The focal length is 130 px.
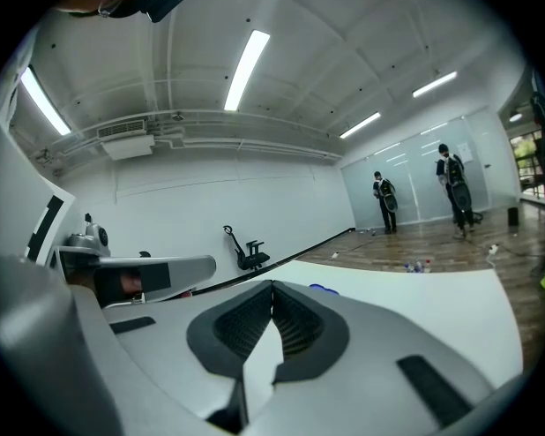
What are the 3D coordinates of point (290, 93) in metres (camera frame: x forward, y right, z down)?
(2.339, 0.408, -2.785)

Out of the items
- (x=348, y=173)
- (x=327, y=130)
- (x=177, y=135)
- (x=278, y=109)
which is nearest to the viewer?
(x=177, y=135)

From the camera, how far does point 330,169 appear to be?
439.9 cm

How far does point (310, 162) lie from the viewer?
13.131 feet

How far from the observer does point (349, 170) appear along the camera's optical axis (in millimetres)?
4115

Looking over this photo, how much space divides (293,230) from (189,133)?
3175 millimetres

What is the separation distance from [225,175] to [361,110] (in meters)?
4.196

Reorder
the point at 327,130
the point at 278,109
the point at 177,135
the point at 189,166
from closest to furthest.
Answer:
the point at 177,135, the point at 189,166, the point at 278,109, the point at 327,130

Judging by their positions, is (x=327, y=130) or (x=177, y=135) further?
(x=327, y=130)

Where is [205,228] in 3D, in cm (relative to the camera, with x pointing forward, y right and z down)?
(237.9, -126.8, 19.4)

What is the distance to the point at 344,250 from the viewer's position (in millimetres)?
2705

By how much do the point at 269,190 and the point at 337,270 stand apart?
9.188ft

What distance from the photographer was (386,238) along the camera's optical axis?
8.073 feet

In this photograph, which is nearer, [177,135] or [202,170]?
[177,135]

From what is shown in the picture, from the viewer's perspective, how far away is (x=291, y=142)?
11.346 ft

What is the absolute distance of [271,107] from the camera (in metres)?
2.689

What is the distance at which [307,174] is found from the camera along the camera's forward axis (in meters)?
3.819

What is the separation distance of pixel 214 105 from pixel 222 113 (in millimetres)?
236

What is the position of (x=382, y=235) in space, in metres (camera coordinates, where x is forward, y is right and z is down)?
(2.808, 2.780, 0.436)

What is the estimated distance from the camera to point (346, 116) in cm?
310.7

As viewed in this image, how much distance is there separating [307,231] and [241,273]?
195.2 centimetres

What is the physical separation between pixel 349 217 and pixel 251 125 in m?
4.246
